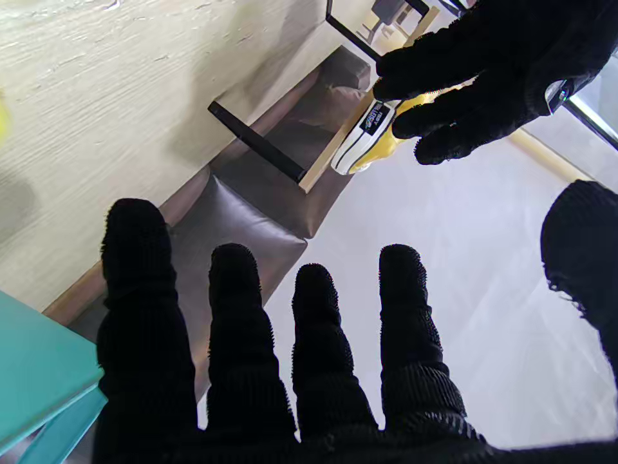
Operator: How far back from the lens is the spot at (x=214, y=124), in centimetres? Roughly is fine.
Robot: It's roughly 52cm from the lens.
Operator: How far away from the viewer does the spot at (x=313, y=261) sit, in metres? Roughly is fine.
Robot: The depth is 0.61m.
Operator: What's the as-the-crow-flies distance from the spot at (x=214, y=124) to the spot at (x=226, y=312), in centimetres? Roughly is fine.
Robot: Just about 46cm.
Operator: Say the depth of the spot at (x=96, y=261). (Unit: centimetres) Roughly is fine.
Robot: 49cm, roughly.
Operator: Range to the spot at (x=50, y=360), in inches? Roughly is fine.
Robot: Roughly 8in from the viewpoint.
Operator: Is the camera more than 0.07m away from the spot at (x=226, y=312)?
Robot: yes
